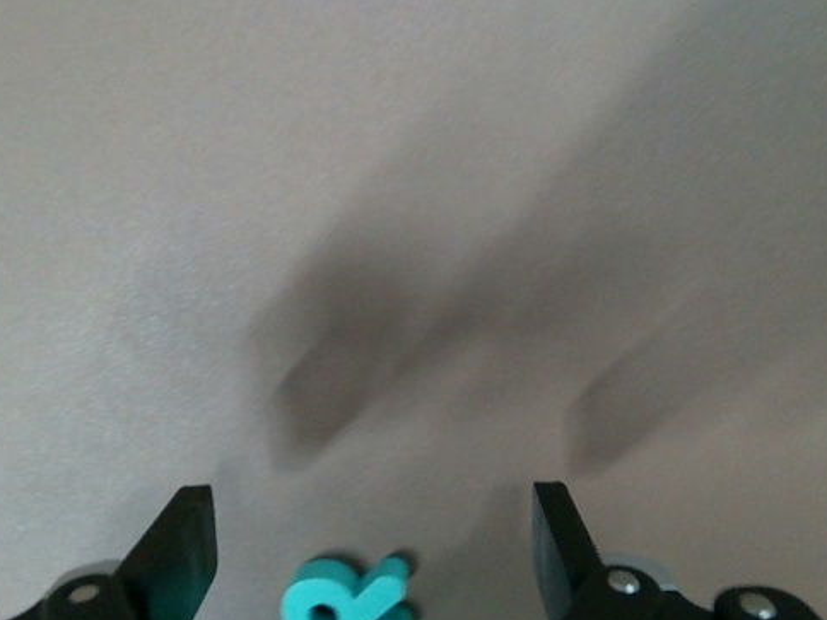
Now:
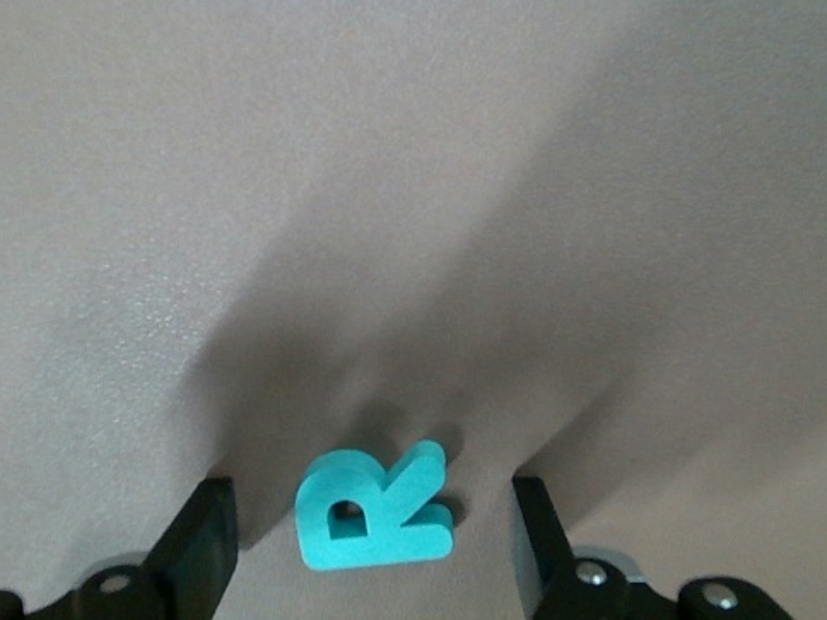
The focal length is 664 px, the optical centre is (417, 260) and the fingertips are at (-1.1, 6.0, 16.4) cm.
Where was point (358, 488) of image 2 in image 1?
[334, 596]
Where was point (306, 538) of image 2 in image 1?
out of view
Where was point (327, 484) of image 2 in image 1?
[308, 590]
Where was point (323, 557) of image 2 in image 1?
out of view
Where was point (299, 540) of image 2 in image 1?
out of view
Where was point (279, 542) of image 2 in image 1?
out of view
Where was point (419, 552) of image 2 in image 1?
out of view
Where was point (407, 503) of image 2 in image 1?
[374, 608]
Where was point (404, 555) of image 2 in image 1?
out of view
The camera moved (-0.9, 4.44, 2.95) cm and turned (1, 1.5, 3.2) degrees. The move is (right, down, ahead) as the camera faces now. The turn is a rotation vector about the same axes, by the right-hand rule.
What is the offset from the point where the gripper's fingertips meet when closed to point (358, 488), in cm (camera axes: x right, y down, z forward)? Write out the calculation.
Same point in image 1: (334, 596)
Lens distortion: small
With the camera's turn undone = (334, 596) rotated by (-1, -1.5, -3.2) degrees = (335, 616)
Disparity in y = 616 - 488 = 128 px
Pixels from centre = 616 - 260 = 356 px
Depth = (focal length * move down - pixels from centre * move ahead) / disparity = (664 * 4.44 - 356 * 2.95) / 128 = (2948.16 - 1050.2) / 128 = 1897.96 / 128 = 14.8 cm
Right of the camera = (x - centre x) * depth / focal length = (358 - 417) * 14.8 / 664 = -1.3 cm
Down from the camera = (y - centre y) * depth / focal length = (488 - 260) * 14.8 / 664 = 5.1 cm
From the fingertips = (right, down, depth) - fingertips = (-1.3, 5.1, 14.8) - (-1.1, 6.0, 16.4) = (-0.2, -0.9, -1.6) cm
Between the fingers? maybe
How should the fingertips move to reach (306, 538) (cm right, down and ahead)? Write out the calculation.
Same point in image 1: out of view, so can't triangulate
Depth: about 14.8 cm
Right of the camera = (x - centre x) * depth / focal length = (306 - 417) * 14.8 / 664 = -2.5 cm
Down from the camera = (y - centre y) * depth / focal length = (538 - 260) * 14.8 / 664 = 6.2 cm
From the fingertips = (right, down, depth) - fingertips = (-2.5, 6.2, 14.8) - (-1.1, 6.0, 16.4) = (-1.4, 0.2, -1.6) cm
Between the fingers? yes
